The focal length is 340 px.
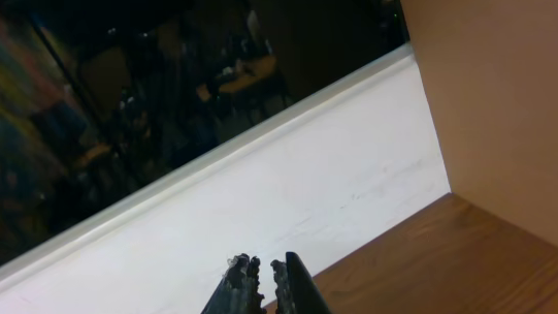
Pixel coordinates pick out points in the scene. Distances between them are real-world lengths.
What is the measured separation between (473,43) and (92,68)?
128.3 cm

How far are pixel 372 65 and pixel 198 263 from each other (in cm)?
54.3

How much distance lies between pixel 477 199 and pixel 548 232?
0.522 feet

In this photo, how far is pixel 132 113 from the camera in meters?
1.355

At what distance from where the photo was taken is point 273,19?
94.2cm

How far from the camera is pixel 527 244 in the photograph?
664 mm

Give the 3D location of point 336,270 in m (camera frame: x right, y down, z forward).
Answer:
(0.134, 0.263, 0.783)

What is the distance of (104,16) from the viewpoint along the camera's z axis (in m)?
1.237

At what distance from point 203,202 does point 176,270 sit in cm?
15.1

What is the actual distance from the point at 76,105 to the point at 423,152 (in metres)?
1.286

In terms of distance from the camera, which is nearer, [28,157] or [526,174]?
[526,174]

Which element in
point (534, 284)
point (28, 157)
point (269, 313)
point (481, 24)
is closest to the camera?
point (481, 24)

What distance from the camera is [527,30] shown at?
45.7 centimetres

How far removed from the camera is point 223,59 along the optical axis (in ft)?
4.319

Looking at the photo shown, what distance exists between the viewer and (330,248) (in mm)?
776

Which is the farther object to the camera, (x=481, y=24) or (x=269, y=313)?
(x=269, y=313)

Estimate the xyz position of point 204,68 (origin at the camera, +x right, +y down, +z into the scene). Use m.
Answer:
(-0.298, -0.353, 1.328)

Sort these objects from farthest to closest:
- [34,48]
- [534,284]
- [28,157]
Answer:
[28,157] → [34,48] → [534,284]

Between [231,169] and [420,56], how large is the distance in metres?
0.429

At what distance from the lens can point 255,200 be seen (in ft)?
2.211

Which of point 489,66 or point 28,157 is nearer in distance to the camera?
point 489,66

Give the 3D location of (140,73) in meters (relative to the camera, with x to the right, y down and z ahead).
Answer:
(-0.559, -0.336, 1.323)

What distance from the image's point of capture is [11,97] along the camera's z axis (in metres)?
1.247
